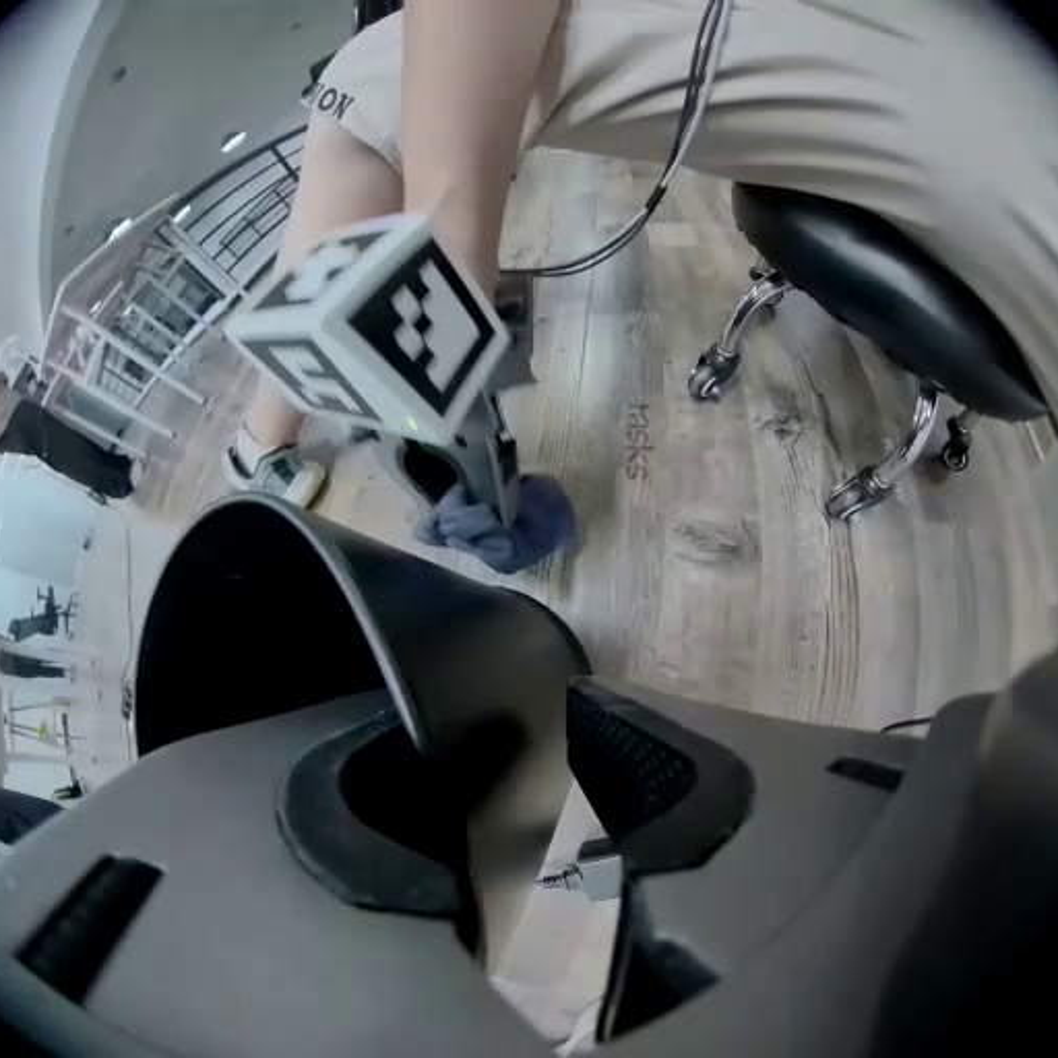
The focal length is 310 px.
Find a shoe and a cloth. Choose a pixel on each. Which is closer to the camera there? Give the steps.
Shoe: pixel (284, 476), depth ≈ 40.7 cm
Cloth: pixel (459, 523), depth ≈ 18.9 cm
Comparison: 18.9 < 40.7
Closer to the camera: cloth
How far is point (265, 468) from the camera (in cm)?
38.8
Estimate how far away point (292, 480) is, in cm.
41.6
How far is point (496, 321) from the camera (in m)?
0.12
